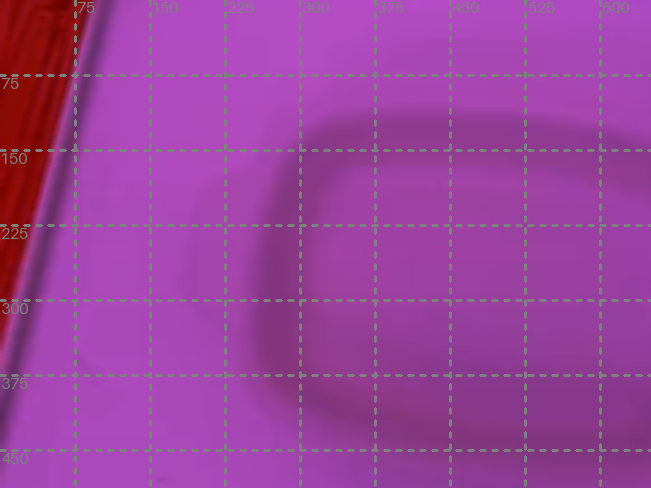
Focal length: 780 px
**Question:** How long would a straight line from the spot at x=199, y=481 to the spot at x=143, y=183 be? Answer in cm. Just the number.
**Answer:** 13.7

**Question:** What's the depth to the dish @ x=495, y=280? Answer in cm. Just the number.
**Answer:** 33.1

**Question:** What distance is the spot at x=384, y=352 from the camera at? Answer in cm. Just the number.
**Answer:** 33.1

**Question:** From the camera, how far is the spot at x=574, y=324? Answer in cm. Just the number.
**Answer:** 32.2

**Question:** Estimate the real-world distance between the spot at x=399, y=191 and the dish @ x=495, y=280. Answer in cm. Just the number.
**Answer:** 5.7

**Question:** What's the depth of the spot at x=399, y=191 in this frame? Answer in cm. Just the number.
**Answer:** 34.4

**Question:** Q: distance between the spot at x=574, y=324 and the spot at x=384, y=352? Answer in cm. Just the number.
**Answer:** 8.0

